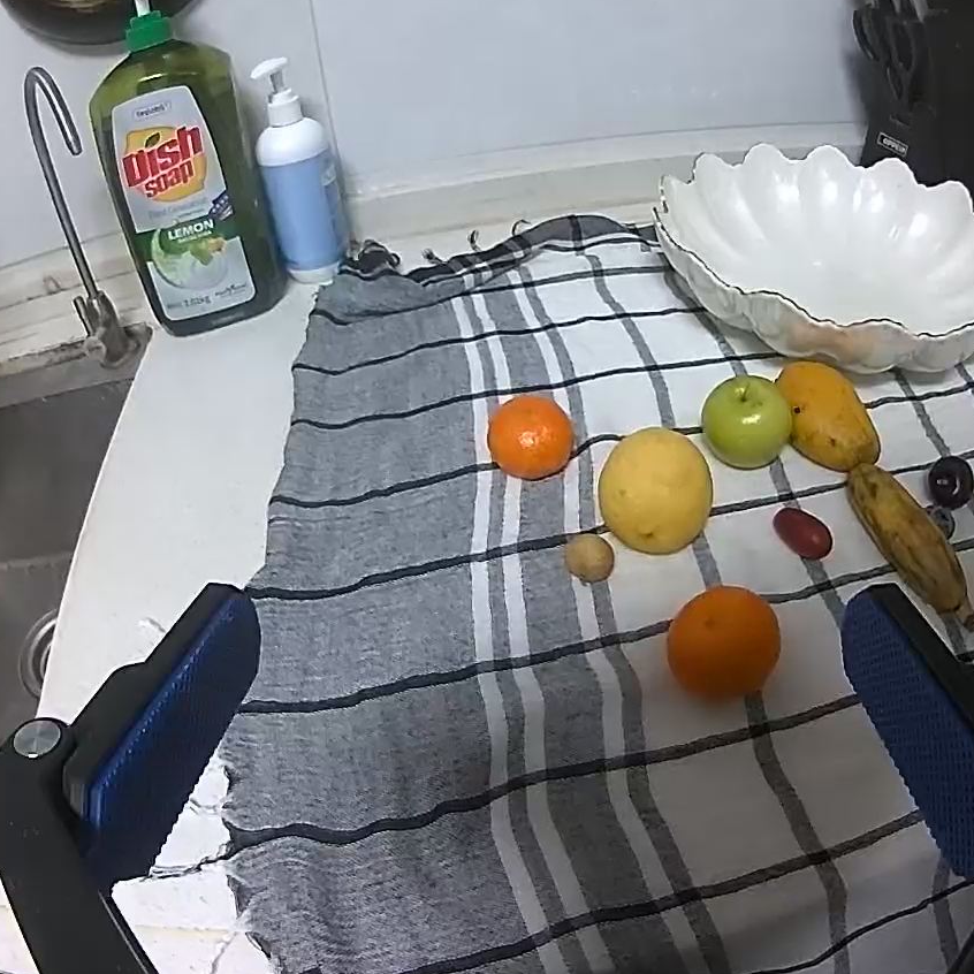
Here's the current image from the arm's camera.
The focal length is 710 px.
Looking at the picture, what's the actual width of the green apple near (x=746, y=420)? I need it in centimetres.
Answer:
4.9 centimetres.
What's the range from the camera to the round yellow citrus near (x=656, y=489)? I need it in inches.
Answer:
12.1 inches.
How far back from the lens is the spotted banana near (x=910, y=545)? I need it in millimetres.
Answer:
300 millimetres.
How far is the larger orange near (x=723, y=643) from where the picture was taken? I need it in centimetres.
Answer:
25.7 centimetres.
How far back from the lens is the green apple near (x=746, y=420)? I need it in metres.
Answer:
0.355 metres.
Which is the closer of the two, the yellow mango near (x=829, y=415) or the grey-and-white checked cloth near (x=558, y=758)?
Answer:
The grey-and-white checked cloth.
